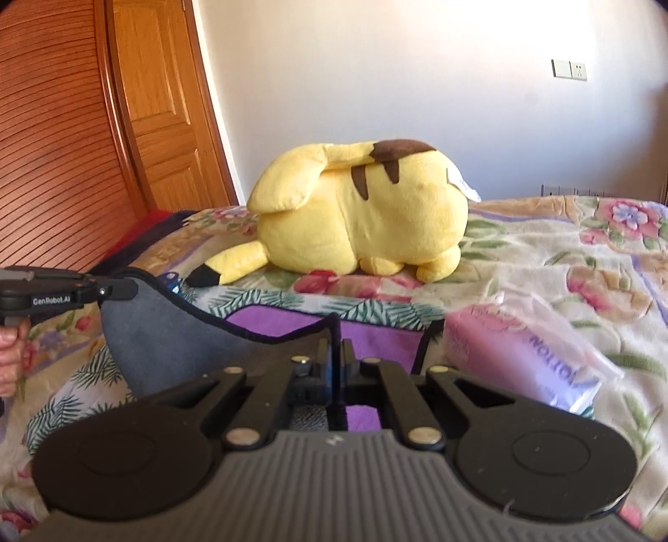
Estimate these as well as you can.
| estimated 3D distance, the point at (474, 393) to the point at (477, 482) | 0.036 metres. |
| measured depth of the point at (477, 482) | 0.040 metres. |
| lens-to-point at (120, 258) distance | 0.703 metres. |
| camera depth of the point at (217, 174) | 1.755 metres. |
